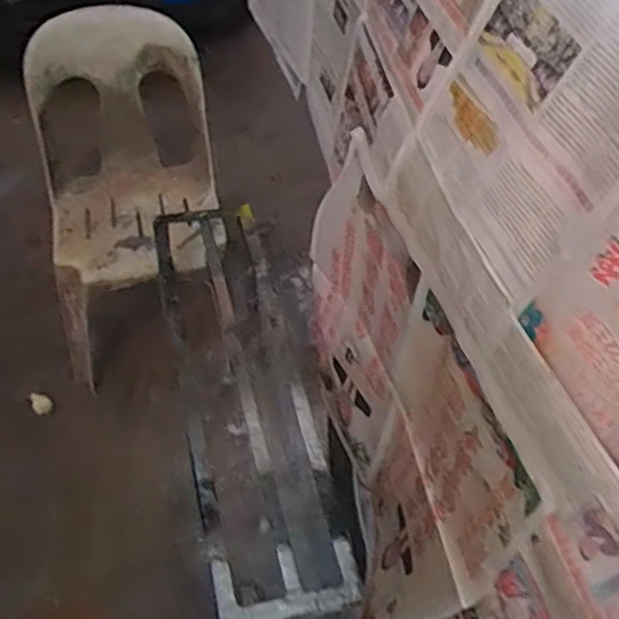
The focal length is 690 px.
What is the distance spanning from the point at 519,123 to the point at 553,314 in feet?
0.653

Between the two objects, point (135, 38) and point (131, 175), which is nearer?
point (135, 38)

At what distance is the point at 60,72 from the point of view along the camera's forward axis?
1576mm

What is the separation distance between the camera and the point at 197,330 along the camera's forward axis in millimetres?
2121

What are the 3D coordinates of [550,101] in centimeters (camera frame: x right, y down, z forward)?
(23.1, -19.9, 65.7)

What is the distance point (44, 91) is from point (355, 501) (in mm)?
1159

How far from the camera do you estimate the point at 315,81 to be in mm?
1412

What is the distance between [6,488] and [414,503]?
1.158 meters

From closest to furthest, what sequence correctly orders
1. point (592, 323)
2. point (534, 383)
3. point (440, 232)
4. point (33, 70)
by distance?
1. point (592, 323)
2. point (534, 383)
3. point (440, 232)
4. point (33, 70)

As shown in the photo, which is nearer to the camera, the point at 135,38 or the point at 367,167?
the point at 367,167

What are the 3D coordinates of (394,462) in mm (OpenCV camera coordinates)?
(139, 248, 1114)

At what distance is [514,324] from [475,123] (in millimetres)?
230

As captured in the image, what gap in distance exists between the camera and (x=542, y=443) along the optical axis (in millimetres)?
663

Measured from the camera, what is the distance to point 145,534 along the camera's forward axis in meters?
1.645

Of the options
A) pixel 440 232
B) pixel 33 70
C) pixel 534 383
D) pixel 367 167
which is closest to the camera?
pixel 534 383

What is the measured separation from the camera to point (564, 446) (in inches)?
24.92

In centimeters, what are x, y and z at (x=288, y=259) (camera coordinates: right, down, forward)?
(-6.5, -15.3, 210.6)

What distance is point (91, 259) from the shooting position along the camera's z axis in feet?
5.199

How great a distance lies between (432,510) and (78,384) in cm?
118.2

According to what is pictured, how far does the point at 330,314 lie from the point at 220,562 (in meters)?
0.467

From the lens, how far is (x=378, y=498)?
118.6 cm

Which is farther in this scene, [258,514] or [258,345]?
[258,345]

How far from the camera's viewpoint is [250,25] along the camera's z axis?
2.542 m
